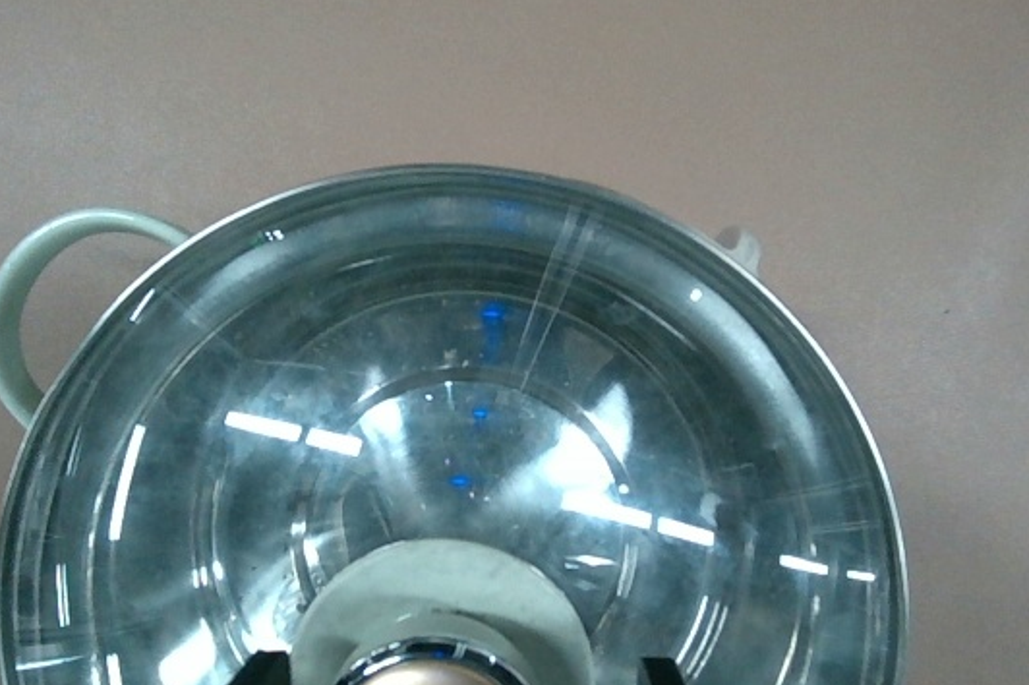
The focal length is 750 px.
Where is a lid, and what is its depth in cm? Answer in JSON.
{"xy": [507, 364], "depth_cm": 25.2}
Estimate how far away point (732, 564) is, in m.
0.242
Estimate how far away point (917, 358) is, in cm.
32.8
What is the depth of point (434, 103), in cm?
31.5
